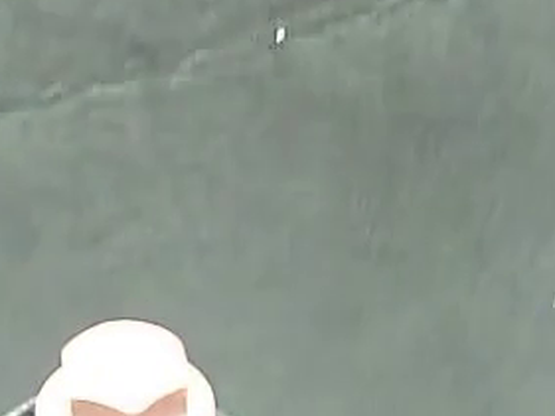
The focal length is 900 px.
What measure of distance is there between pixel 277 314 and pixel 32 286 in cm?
8.2

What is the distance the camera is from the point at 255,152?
0.999 ft

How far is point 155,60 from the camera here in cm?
29.9

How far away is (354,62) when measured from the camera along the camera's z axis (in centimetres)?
31.2

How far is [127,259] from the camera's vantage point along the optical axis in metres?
0.290

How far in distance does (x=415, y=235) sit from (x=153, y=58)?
4.22 inches

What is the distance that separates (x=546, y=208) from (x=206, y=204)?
0.119 meters

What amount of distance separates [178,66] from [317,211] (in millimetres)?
67

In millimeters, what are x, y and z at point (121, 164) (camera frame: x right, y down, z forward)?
(-51, -14, 293)

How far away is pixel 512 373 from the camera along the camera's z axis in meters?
0.315

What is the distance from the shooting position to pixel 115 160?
29.3cm

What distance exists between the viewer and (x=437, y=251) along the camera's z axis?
0.313m

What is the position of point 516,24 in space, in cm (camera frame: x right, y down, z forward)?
(8.1, -6.2, 32.4)

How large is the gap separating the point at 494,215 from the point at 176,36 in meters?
0.125

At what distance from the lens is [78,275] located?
286mm

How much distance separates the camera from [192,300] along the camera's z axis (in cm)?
29.5

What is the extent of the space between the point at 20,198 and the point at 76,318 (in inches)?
1.69

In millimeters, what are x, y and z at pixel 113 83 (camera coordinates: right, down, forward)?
(-54, -41, 296)
